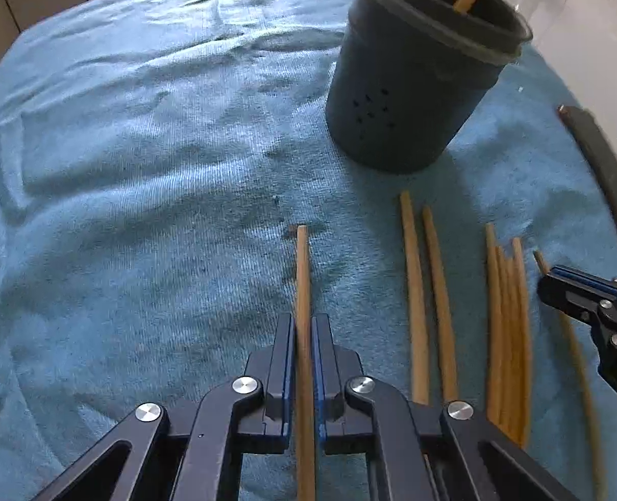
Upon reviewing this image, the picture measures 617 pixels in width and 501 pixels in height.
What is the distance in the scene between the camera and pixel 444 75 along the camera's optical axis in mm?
100

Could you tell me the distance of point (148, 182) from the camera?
0.148 metres

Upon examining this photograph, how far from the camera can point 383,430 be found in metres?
0.062

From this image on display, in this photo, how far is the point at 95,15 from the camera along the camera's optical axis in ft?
0.699

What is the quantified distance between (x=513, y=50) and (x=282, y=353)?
0.144m

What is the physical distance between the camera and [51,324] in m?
0.114

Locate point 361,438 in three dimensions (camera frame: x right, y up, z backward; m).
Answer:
(0.013, -0.047, -0.067)

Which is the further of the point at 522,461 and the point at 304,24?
the point at 304,24

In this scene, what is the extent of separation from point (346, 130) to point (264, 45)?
0.373 feet

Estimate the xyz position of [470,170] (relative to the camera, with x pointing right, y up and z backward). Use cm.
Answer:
(10.4, 5.1, -17.8)

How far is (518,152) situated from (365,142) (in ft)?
0.459

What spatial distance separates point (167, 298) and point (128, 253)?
0.101ft

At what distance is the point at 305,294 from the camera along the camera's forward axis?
0.434 feet

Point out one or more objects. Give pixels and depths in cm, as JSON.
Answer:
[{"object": "dark cup", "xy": [418, 80], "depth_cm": 10.7}, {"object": "blue towel", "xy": [113, 157], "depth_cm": 15.0}]

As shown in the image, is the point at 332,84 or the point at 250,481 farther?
the point at 332,84

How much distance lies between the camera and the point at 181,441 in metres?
0.063

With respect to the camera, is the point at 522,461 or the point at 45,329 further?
the point at 45,329

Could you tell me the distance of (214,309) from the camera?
130 mm
